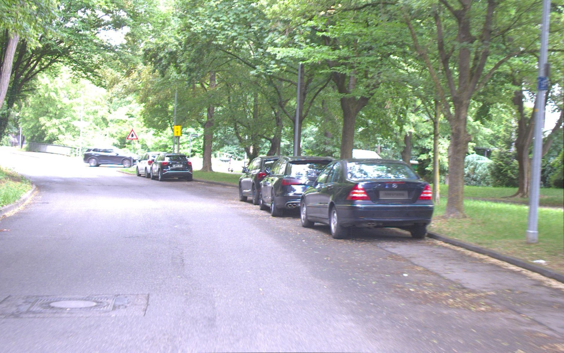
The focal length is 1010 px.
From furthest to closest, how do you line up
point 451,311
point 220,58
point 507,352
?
point 220,58, point 451,311, point 507,352

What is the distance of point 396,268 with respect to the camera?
13.6 m

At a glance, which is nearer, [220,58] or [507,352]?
[507,352]

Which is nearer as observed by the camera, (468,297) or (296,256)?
(468,297)

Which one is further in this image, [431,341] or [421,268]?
[421,268]

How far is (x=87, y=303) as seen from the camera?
1011cm

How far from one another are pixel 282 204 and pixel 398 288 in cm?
1215

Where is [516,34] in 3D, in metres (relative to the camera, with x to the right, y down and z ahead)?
(5.36, -3.10, 22.77)

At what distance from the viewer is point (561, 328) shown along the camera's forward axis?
889 cm

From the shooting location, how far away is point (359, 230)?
17698 millimetres

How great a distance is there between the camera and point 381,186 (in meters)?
17.0

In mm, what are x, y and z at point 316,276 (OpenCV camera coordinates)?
(454, 1276, 12489)

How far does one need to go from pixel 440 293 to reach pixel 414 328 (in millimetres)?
2411

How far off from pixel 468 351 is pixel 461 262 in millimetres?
6607

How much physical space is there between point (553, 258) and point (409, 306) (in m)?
4.45

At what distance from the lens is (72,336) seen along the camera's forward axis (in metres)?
8.35

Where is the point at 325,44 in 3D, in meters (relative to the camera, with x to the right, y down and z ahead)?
(1.42, -3.94, 31.16)

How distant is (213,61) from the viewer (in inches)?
1943

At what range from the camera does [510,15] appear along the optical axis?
22.5 meters

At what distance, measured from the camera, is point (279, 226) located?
20942mm

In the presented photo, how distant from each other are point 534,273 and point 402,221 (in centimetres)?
422

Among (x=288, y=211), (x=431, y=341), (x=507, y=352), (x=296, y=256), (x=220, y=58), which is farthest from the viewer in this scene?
(x=220, y=58)

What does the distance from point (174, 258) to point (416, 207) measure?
4.49 metres
